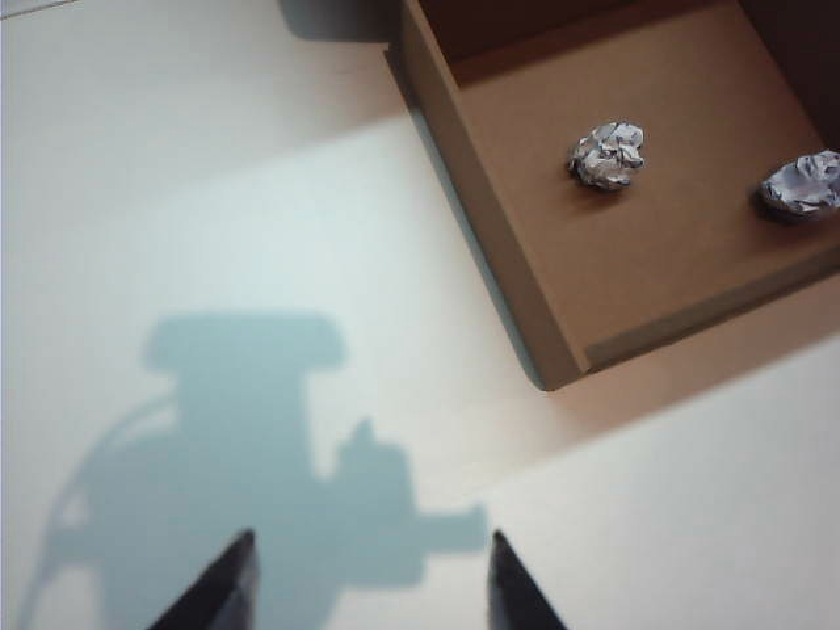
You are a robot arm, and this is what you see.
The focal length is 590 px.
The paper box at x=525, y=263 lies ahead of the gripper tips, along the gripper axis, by 16 centimetres.
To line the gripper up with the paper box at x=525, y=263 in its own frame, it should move 5 centimetres right and 2 centimetres down.
